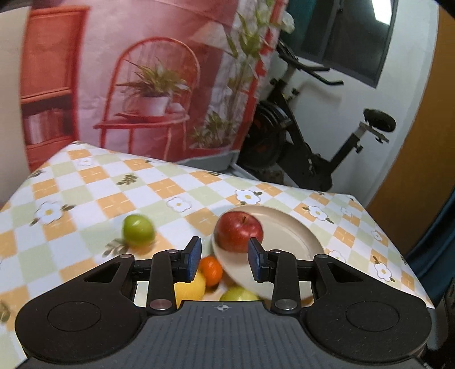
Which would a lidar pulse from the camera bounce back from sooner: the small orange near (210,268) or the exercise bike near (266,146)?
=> the small orange
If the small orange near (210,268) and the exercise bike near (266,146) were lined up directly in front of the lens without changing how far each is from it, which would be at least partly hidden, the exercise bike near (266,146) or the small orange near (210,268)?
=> the exercise bike
